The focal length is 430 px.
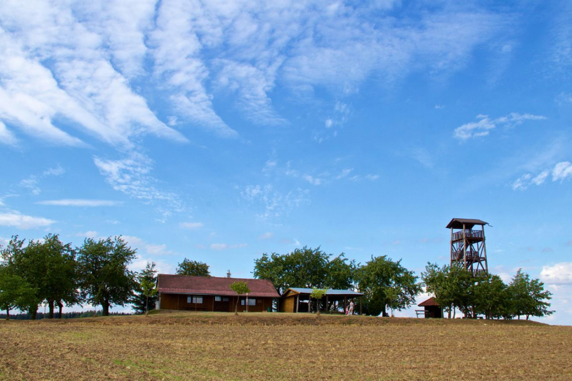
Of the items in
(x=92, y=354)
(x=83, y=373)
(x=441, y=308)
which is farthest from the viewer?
(x=441, y=308)

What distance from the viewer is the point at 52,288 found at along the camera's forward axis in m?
45.6

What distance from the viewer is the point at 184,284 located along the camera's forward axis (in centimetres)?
4934

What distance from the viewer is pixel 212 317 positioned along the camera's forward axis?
3444cm

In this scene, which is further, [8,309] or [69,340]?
[8,309]

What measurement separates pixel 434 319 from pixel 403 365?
24.8m

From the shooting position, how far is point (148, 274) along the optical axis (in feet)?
186

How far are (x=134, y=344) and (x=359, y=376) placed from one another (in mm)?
10898

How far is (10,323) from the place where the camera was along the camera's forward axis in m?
32.6

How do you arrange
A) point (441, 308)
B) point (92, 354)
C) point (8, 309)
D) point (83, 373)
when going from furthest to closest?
point (441, 308)
point (8, 309)
point (92, 354)
point (83, 373)

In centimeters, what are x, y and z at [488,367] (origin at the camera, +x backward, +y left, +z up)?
(-1636, -765, -671)

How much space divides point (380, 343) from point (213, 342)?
8477mm

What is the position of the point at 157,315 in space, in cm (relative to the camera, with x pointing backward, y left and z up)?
(-3681, 1093, -1064)

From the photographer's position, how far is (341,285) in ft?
211

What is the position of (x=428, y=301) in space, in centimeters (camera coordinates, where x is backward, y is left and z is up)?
(-5444, -1790, -1394)

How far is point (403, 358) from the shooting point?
18000 millimetres

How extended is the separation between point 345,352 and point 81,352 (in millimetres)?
10905

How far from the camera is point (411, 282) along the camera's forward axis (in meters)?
57.2

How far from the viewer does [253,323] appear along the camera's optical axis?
32.5 meters

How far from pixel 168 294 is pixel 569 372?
39.0 metres

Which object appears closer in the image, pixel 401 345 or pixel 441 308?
pixel 401 345

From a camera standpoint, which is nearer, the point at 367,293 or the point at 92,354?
the point at 92,354

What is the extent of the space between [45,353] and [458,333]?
76.9ft
